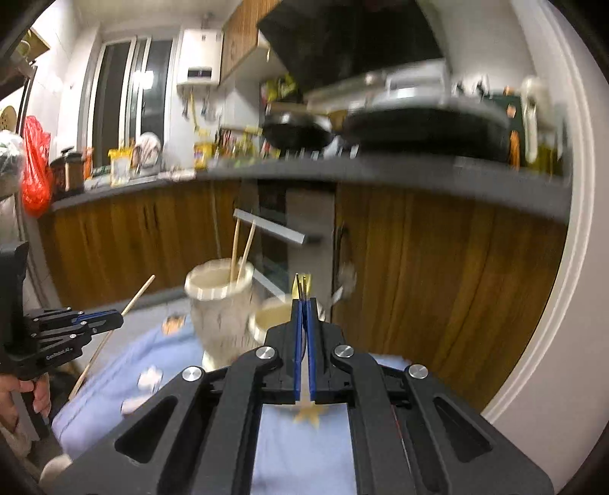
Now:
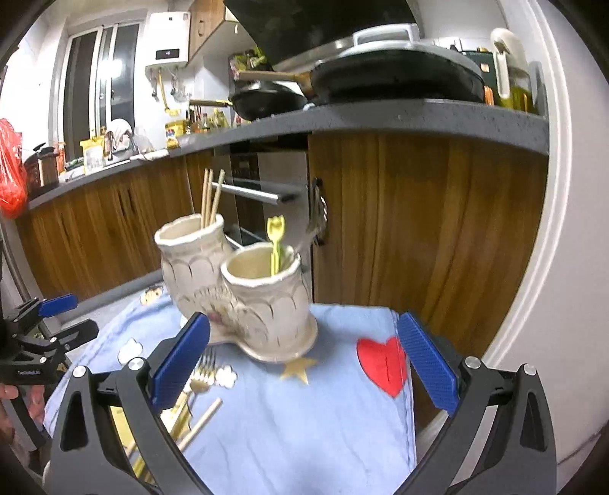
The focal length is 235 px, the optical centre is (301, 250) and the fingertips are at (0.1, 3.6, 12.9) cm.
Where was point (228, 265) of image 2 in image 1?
[255, 319]
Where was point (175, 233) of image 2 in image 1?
[205, 281]
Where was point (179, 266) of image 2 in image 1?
[208, 314]
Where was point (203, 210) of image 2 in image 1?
[233, 259]
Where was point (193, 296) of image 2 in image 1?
[220, 343]
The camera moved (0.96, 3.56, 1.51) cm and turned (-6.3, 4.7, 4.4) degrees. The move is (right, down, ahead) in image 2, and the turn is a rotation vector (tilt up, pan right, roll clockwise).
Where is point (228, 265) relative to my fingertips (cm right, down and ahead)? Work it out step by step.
In image 1: (255, 319)
Lens distortion: small
With the camera's turn undone = (255, 319) rotated by (6.3, -4.7, -4.4) degrees = (241, 297)
Disparity in y = 297 − 265 = 32 px
Pixels from centre = 297 − 250 = 47 px
Depth = (focal length × move down − pixels from centre × move ahead) / disparity = (235 × 3.56 − 47 × 1.51) / 32 = (836.6 − 70.97) / 32 = 765.63 / 32 = 23.9 cm
Right of the camera ≈ -7.7 cm
Down from the camera ≈ 1.7 cm
From the fingertips = (right, down, depth) − fingertips = (-7.7, 1.7, 23.9) − (0.1, 3.6, 12.9) = (-7.8, -1.9, 11.0) cm
Between the fingers? no
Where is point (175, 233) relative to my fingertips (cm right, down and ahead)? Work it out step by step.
In image 1: (205, 281)
Lens distortion: too large to triangulate
Estimated depth ≈ 25.4 cm
Right of the camera ≈ -15.2 cm
Down from the camera ≈ -2.0 cm
From the fingertips = (right, down, depth) − fingertips = (-15.2, -2.0, 25.4) − (0.1, 3.6, 12.9) = (-15.3, -5.6, 12.5) cm
Between the fingers? no
